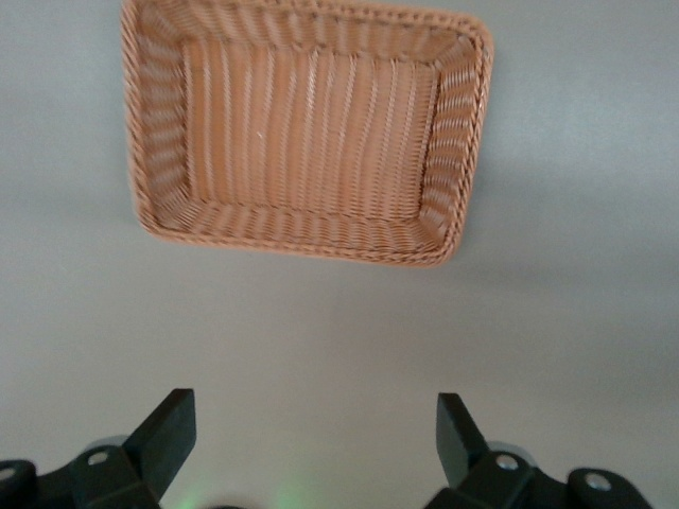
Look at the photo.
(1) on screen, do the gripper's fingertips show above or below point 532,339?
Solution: The gripper's fingertips appear below point 532,339 in the picture.
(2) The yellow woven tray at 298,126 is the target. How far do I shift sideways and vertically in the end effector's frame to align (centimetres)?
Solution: It's 3.9 centimetres left and 18.3 centimetres up.
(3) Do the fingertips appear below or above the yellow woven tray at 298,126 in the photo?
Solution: The fingertips appear below the yellow woven tray at 298,126 in the photo.
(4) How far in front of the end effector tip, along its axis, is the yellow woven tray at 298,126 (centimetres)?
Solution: Approx. 31.0 centimetres.
